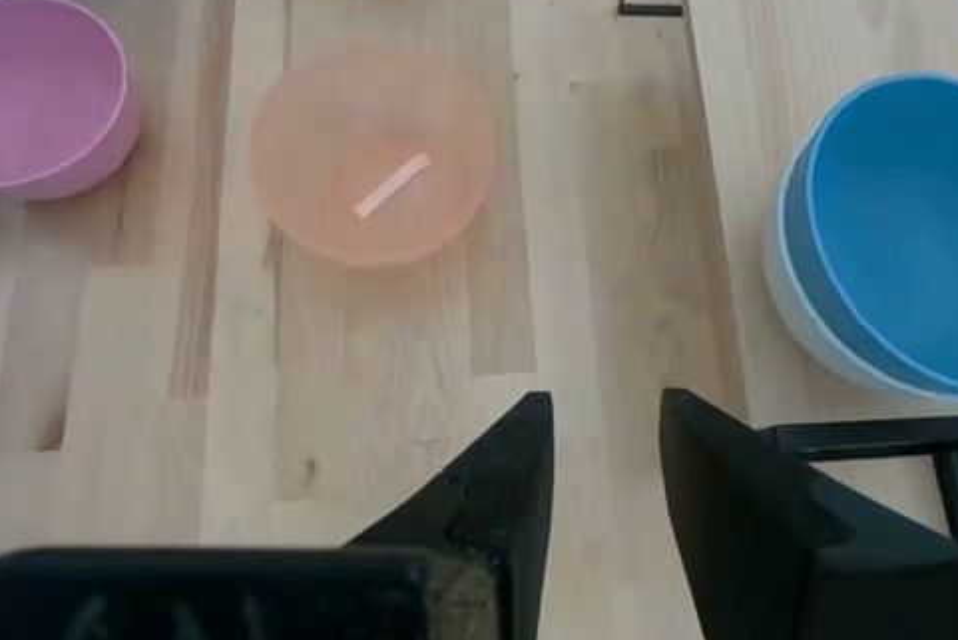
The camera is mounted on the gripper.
**State the distance between the gripper fingertips and the blue bowl at column 951, row 252. Round it. Tell me briefly.**
30 cm, roughly.

